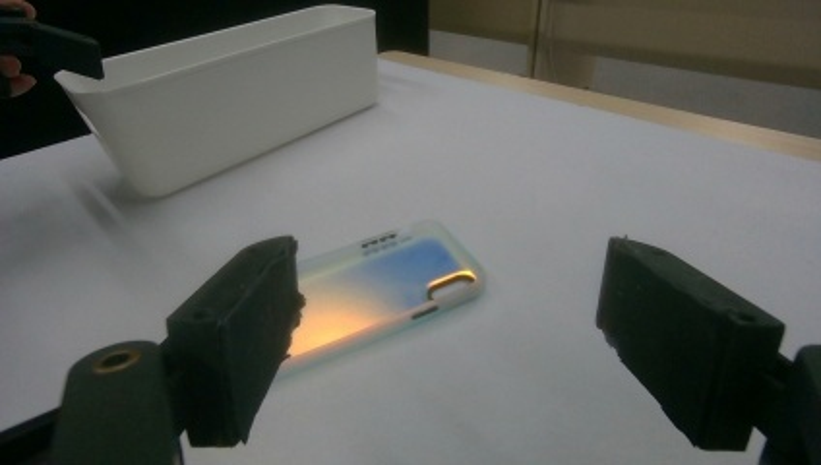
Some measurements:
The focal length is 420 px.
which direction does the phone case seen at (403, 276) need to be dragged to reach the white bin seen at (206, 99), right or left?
Left

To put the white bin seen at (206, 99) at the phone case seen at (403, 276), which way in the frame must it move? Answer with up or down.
Down

